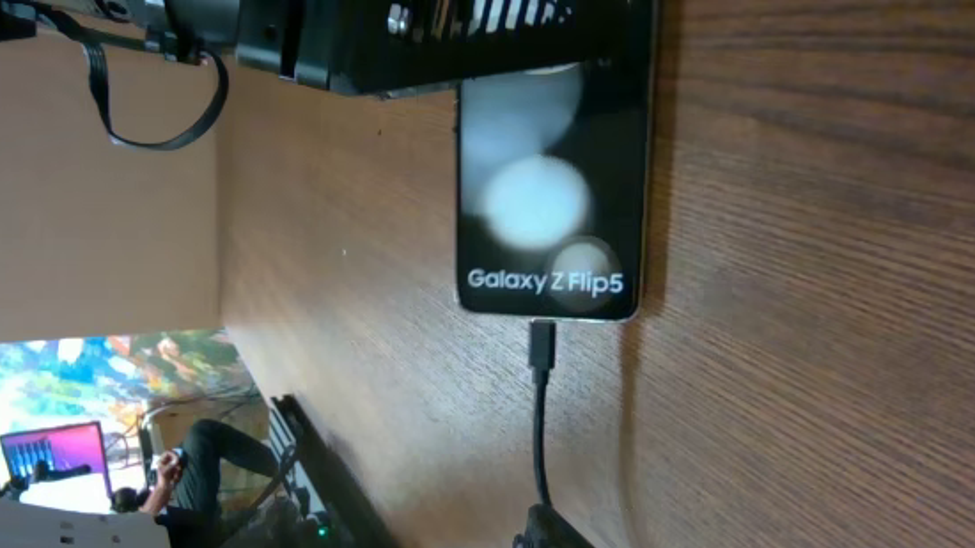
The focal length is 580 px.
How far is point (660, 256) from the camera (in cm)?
20.2
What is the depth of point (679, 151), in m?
0.191
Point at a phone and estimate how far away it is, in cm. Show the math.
Location: (555, 123)
Edge pixels: (458, 152), (648, 161)
Span in the image = √((648 − 458)² + (161 − 152)²) = 190 px
Physical span ≈ 7.3 cm
Distance = focal length × physical span ÷ span in the image = 580 × 7.3 ÷ 190 = 22.3 cm
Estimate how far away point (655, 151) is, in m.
0.199
